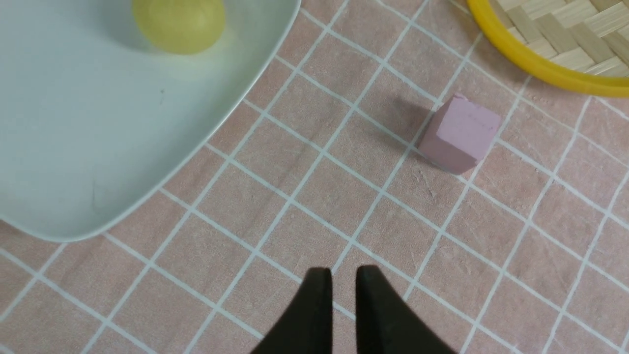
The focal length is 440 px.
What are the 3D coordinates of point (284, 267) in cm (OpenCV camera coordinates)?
(-2.5, 5.2, 28.1)

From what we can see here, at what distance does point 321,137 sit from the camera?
0.994 feet

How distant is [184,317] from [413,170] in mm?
175

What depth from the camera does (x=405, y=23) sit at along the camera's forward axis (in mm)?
331

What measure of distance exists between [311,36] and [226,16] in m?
0.06

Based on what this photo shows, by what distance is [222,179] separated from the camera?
0.945 feet

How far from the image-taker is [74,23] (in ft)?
0.96

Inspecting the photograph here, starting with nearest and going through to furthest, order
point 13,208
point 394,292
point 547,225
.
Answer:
point 394,292 → point 13,208 → point 547,225

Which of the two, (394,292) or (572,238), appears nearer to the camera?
(394,292)

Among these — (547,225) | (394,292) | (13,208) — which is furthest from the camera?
(547,225)

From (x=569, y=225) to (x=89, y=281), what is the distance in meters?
0.31

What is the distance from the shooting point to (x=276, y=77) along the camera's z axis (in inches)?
12.18

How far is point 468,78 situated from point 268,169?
0.16 metres

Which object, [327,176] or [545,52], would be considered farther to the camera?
[545,52]

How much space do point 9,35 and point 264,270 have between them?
8.81 inches

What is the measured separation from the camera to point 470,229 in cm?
30.2

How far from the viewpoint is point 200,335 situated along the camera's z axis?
0.873 feet

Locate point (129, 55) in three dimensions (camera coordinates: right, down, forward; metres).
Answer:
(-0.127, -0.085, 0.293)

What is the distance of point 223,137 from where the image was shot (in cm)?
29.5

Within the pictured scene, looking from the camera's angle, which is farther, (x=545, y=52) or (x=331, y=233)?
(x=545, y=52)

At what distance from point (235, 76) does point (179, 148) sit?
2.36 inches

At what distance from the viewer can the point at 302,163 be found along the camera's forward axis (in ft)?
0.97

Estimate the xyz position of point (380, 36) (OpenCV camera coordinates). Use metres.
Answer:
(0.041, -0.109, 0.326)
